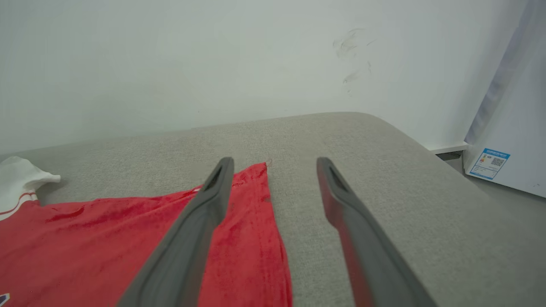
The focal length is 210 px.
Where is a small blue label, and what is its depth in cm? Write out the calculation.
Location: (489, 163)
Opposite edges: (479, 177), (497, 151)
Apparent size = sqrt((497 - 479)^2 + (177 - 151)^2) = 32 px
Real size: about 10.5 cm
Depth = focal length * real size / apparent size = 210 * 10.5 / 32 = 68.9 cm
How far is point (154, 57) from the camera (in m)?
0.495
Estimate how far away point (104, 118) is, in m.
0.554
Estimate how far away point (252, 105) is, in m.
0.596
